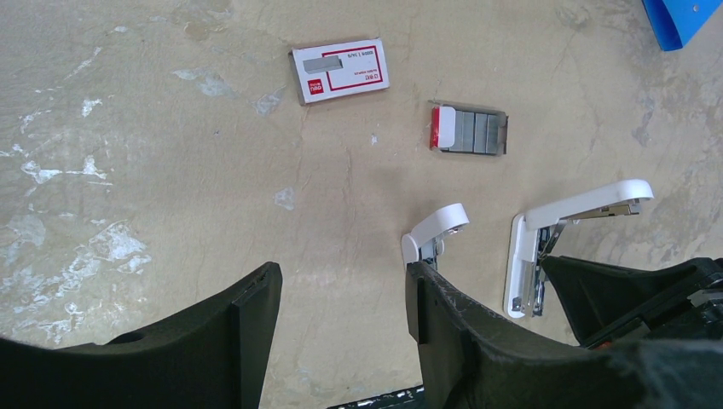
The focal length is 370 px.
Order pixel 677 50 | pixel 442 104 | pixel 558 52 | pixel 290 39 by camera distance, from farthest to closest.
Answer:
pixel 677 50
pixel 558 52
pixel 442 104
pixel 290 39

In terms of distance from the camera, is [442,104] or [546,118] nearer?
[442,104]

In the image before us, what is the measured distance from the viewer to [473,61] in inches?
12.80

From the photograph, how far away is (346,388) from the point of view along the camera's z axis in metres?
0.32

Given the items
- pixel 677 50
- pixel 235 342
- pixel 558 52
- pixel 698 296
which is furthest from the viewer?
pixel 677 50

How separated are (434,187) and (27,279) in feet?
0.96

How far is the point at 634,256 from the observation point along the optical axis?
1.459ft

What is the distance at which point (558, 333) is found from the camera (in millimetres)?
409

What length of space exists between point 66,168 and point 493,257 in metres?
0.34

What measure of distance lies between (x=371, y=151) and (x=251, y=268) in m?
0.13

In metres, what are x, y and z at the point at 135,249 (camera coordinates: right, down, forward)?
(-0.154, 0.027, 0.242)

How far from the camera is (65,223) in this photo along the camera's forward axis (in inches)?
8.87

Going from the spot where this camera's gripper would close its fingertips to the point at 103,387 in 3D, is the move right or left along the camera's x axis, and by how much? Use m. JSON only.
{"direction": "left", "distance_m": 0.027}

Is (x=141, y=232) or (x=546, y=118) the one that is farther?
(x=546, y=118)

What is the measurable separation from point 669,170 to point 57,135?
2.008ft

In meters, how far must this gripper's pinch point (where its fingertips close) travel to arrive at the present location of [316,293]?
0.15

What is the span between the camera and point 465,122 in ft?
1.05

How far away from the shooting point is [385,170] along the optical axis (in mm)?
305

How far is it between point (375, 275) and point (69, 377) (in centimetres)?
27.4

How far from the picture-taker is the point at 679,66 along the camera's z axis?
437 millimetres

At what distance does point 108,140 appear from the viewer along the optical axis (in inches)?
9.02

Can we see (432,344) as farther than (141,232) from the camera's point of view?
No

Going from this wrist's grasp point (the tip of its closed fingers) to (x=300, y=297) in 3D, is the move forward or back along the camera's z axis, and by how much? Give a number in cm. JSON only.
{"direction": "forward", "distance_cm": 14.1}

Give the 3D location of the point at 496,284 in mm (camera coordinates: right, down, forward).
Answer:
(129, 76, 365)

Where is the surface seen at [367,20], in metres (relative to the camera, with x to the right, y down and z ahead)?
(0.001, -0.146, 0.284)

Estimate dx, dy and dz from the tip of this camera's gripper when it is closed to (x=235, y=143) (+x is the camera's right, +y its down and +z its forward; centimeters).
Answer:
(-8.5, -7.1, 11.0)

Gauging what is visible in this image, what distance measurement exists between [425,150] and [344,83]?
9.3cm
